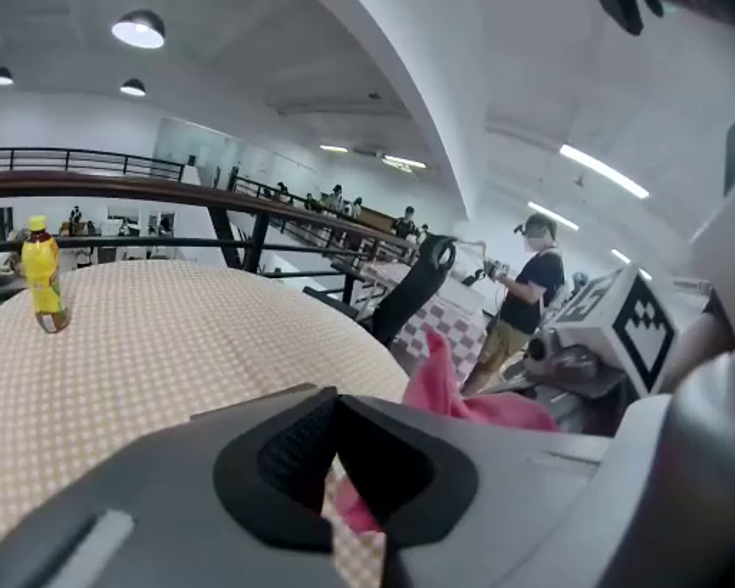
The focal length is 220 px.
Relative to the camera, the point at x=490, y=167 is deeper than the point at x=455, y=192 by 0.94 m.
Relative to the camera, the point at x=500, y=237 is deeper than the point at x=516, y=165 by 1.81 m.
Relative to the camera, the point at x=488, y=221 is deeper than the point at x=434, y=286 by 5.26 m.
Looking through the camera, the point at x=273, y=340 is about 0.49 m away.
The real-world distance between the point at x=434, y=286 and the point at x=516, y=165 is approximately 5.64 m.
